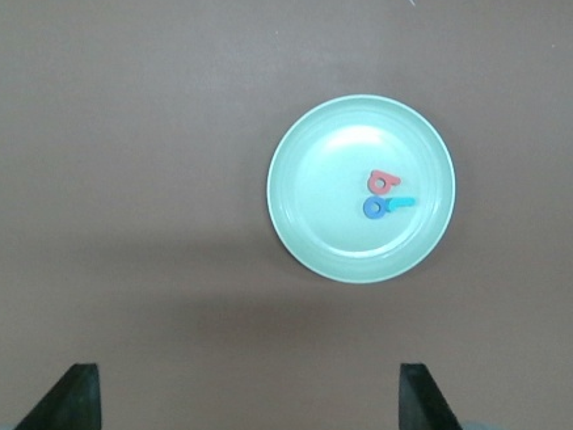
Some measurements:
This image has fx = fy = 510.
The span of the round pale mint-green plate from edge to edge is 19.7 centimeters.
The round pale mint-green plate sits 55.7 centimeters from the camera.
